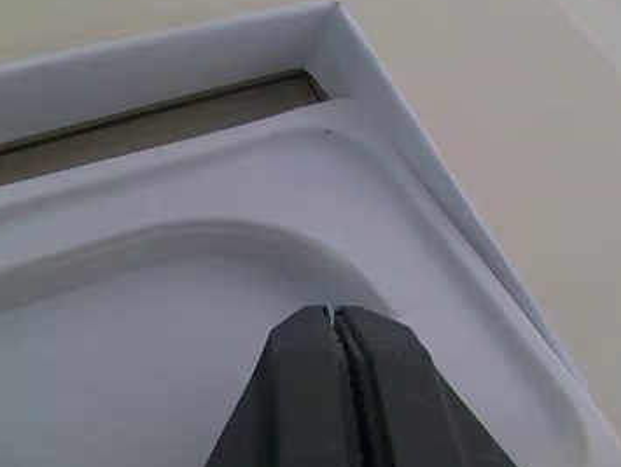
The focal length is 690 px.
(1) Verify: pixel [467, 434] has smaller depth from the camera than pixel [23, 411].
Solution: yes
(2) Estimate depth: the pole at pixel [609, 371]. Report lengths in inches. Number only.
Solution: not found
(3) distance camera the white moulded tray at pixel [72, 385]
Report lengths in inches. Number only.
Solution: 3.8
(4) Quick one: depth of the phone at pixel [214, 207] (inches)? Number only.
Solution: no phone visible
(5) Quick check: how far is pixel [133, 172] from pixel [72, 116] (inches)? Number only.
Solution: 0.9
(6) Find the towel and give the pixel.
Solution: can't see any towel
